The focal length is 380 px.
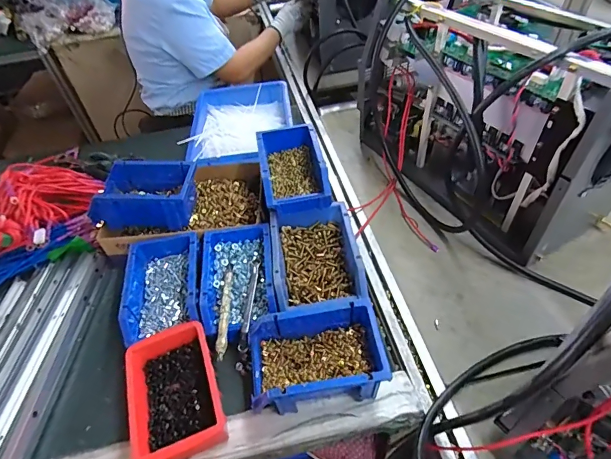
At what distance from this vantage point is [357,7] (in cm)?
98.5

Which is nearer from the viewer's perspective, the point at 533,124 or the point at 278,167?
the point at 533,124

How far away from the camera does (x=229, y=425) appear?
45.9cm

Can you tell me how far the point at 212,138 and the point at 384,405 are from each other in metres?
0.598

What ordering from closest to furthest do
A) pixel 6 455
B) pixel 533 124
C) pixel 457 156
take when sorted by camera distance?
1. pixel 6 455
2. pixel 533 124
3. pixel 457 156

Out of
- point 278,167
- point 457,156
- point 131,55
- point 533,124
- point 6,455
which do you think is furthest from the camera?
point 131,55

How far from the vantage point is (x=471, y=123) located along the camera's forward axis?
0.527 m

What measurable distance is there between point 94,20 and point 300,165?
1292mm

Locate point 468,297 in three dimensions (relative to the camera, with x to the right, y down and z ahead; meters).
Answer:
(0.253, 0.105, 0.597)

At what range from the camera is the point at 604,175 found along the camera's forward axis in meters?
0.517

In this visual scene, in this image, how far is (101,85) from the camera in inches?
60.95

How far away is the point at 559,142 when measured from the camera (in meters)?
0.505

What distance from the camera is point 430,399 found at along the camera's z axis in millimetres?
491

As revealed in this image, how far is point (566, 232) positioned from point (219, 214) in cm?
56.1

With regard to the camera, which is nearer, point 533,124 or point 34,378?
point 34,378

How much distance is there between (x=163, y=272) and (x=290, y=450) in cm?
31.1

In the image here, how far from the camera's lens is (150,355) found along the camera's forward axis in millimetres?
502

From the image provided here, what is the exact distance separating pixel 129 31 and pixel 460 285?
1.009 m

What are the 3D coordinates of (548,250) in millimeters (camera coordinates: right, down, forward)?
(381, 33, 603)

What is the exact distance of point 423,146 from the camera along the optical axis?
0.761 meters

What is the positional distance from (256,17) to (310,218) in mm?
1256

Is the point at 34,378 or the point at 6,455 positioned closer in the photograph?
the point at 6,455

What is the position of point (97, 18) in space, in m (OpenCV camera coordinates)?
(-0.790, -0.802, 1.465)
